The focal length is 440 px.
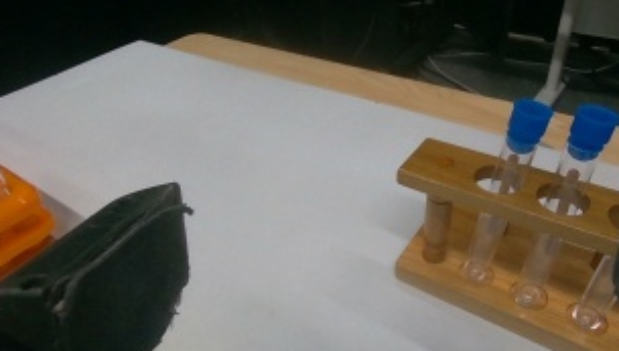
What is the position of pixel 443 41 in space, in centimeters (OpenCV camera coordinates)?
(64.8, -64.7, 207.2)

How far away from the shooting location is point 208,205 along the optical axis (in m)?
0.349

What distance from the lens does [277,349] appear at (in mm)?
243

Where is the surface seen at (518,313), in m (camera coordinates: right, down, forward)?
(0.111, 0.073, 0.224)

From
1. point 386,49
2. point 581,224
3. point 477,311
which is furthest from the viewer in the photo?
point 386,49

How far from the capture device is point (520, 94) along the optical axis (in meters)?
1.666

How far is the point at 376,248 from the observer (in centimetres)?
29.1

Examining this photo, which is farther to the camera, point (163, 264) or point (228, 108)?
point (228, 108)

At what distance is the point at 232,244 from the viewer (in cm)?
31.2

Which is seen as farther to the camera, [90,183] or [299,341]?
[90,183]

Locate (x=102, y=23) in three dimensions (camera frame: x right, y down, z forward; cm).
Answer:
(-54.6, -40.5, 122.9)

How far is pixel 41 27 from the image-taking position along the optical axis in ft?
3.601

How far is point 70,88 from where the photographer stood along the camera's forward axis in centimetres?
55.2

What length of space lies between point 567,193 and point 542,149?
194 mm

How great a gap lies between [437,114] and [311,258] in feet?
0.791

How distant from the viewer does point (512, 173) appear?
0.190 m

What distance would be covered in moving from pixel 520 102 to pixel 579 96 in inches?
67.75

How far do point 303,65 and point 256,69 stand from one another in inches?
2.42

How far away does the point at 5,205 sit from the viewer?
0.298 metres

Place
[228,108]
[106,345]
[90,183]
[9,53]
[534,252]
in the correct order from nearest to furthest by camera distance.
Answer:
1. [106,345]
2. [534,252]
3. [90,183]
4. [228,108]
5. [9,53]

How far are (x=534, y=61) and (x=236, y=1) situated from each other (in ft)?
4.226

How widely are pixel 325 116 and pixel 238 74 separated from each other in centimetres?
15.4

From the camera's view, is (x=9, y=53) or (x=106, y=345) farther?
(x=9, y=53)
